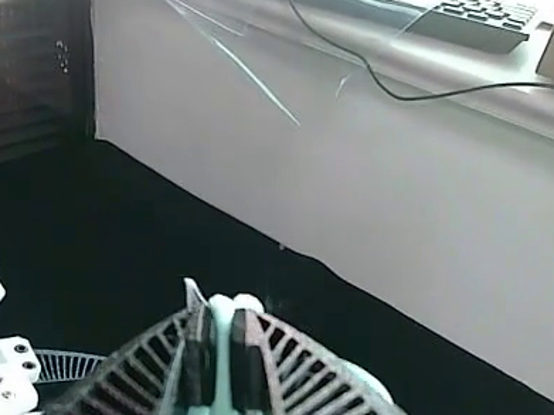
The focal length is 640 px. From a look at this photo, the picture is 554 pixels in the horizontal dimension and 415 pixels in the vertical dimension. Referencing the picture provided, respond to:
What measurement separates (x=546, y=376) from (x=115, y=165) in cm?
61.8

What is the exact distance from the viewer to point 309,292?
0.707 metres

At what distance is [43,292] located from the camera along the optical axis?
66.7 cm

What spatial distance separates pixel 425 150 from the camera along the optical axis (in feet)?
1.852

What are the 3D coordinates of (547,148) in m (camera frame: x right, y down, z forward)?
(0.203, -0.045, 0.494)

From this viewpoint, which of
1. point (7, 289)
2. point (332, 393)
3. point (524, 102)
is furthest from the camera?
point (7, 289)

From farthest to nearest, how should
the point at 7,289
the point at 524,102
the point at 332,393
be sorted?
the point at 7,289 → the point at 524,102 → the point at 332,393

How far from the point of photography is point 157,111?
805mm

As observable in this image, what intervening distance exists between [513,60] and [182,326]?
461 millimetres

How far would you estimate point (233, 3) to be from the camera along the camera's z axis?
1.973 feet

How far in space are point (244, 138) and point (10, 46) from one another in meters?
0.330

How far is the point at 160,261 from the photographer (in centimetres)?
73.4

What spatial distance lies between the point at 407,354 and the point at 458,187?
0.587 ft

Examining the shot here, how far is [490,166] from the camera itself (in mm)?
530

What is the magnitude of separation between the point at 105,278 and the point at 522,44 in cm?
47.1

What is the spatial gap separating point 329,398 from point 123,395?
0.112 feet

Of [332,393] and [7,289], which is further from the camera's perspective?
[7,289]

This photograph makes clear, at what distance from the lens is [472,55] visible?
0.525 metres

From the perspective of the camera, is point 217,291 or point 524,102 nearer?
point 524,102

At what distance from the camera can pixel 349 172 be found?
63.3 cm

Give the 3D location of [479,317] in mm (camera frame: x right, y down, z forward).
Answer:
(187, 102, 602)

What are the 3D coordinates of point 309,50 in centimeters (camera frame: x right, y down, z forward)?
(3.0, -14.4, 59.2)

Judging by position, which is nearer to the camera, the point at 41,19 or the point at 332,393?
the point at 332,393
